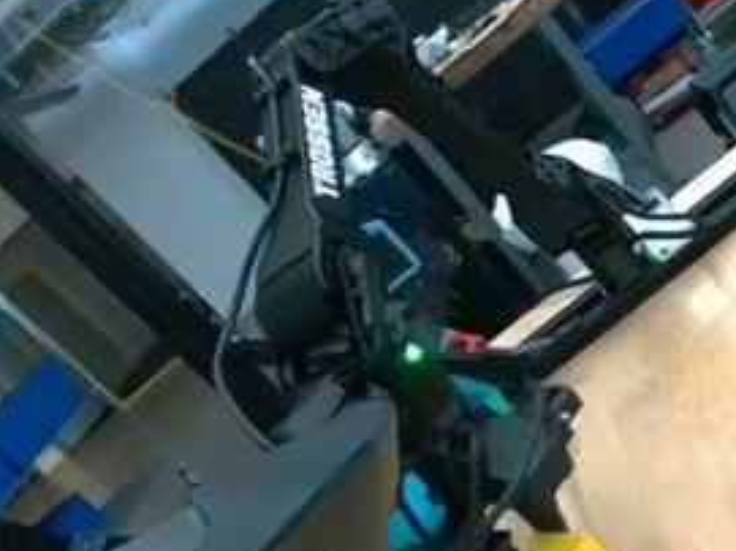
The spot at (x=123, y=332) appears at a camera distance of 203.0 in.
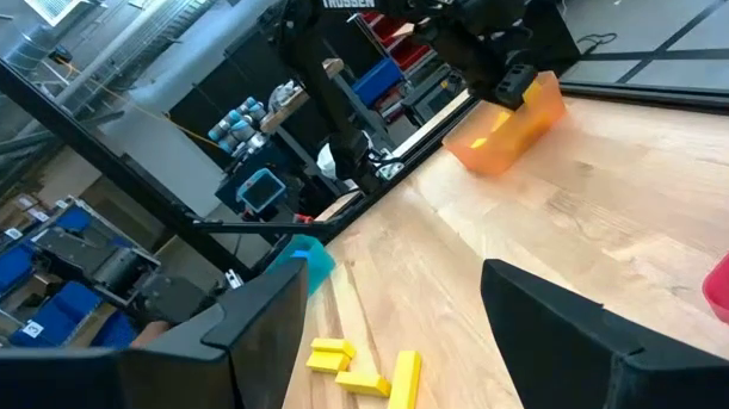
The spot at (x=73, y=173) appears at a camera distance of 174.8 in.
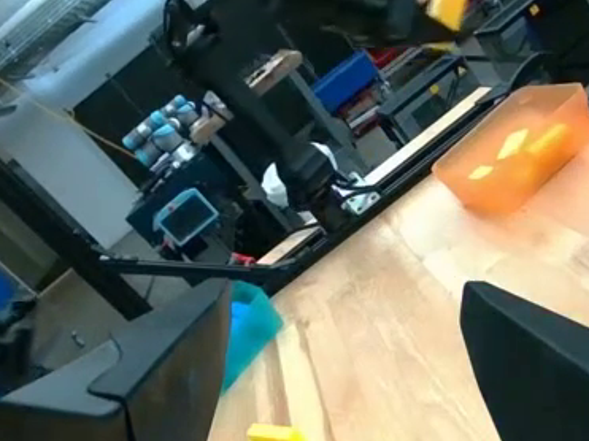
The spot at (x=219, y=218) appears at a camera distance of 117.2 in.
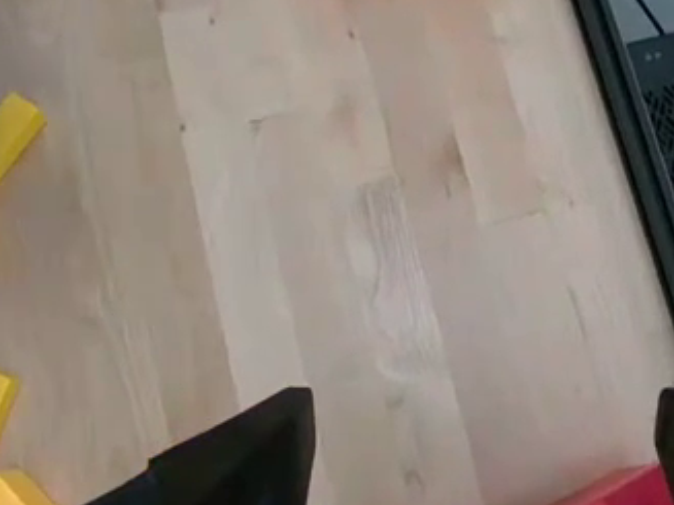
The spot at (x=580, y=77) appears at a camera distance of 18.8 in.
